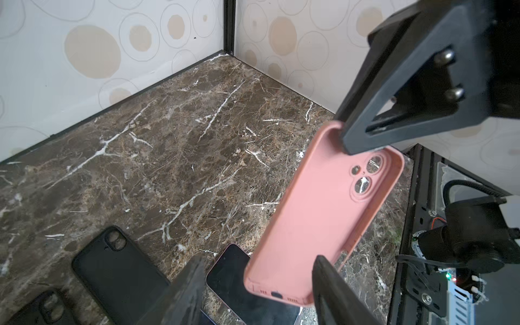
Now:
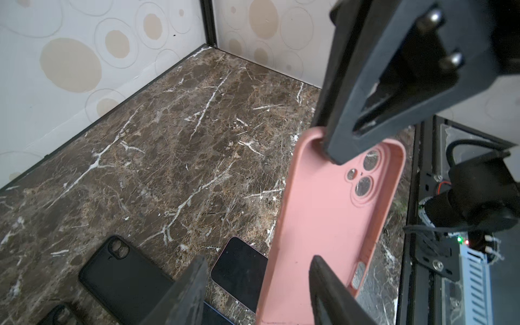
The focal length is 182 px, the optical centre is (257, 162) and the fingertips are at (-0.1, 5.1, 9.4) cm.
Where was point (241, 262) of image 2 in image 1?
[237, 270]
